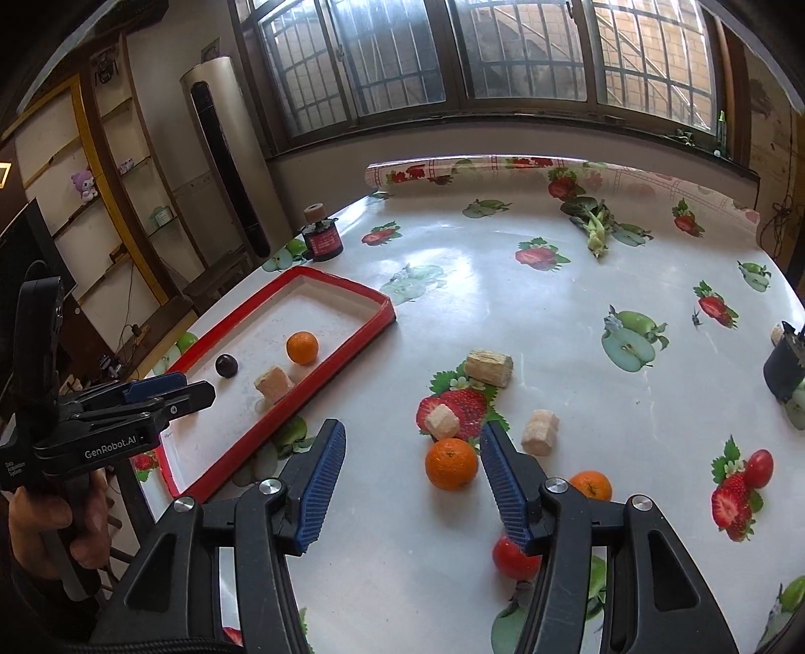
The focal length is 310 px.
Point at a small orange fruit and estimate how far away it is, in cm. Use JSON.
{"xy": [303, 346], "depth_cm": 29.9}
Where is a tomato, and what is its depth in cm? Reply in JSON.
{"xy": [512, 564], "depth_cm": 13.7}
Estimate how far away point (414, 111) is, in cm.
125.4
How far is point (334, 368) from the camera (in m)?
0.285
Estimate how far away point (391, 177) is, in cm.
57.5
